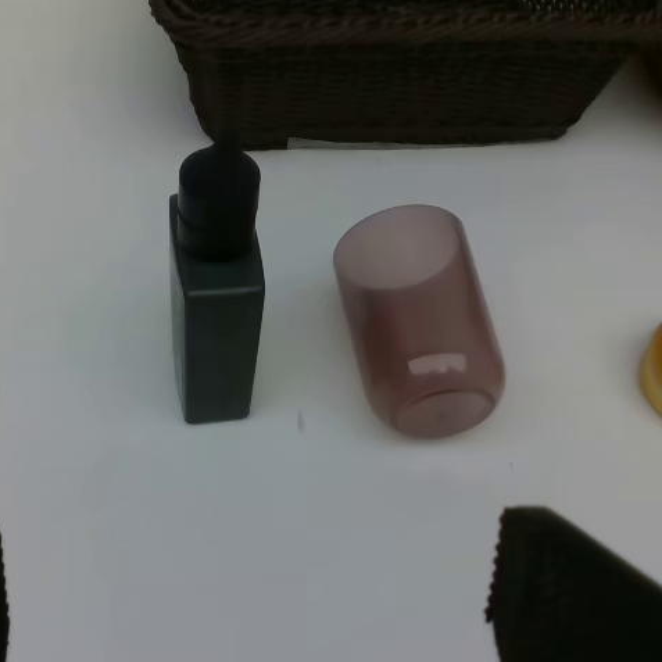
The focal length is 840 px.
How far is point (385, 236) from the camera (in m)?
0.410
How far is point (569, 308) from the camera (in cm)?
46.7
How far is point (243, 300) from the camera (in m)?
0.328
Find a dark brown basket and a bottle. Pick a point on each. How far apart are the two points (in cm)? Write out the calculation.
Dark brown basket: at (324, 68), depth ~ 47.3 cm
Bottle: at (215, 253), depth ~ 32.3 cm
Offset in the image plane ~ 13.0 cm
Depth offset = 47.3 - 32.3 = 15.0 cm
Total distance = sqrt(offset in the image plane**2 + depth offset**2) = sqrt(13.0**2 + 15.0**2) = 19.8 cm
